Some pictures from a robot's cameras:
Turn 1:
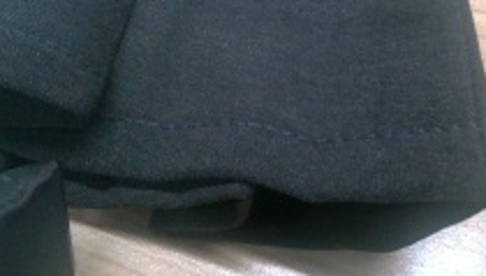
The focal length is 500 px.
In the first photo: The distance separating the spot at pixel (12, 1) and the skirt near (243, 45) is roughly 41 mm.
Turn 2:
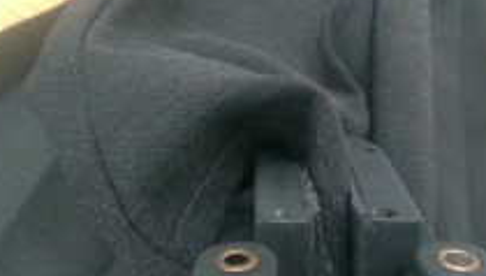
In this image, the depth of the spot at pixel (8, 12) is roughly 354 mm.
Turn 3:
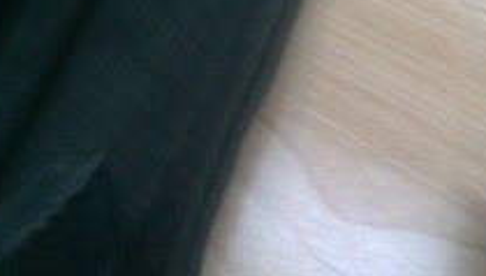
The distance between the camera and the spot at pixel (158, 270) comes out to 88 mm.
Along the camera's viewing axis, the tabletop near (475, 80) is 119 mm out.
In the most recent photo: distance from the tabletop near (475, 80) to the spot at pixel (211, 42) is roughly 64 mm
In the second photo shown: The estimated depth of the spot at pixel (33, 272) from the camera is 215 mm.
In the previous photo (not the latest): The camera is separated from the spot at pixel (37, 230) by 227 mm.
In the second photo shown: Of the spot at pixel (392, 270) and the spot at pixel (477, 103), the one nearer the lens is the spot at pixel (392, 270).
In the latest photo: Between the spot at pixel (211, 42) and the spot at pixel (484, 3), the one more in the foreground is the spot at pixel (211, 42).
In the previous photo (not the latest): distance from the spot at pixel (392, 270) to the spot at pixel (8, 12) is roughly 349 mm
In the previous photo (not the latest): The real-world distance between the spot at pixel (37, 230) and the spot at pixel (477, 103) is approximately 210 mm.
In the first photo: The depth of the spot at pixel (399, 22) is 93 mm.
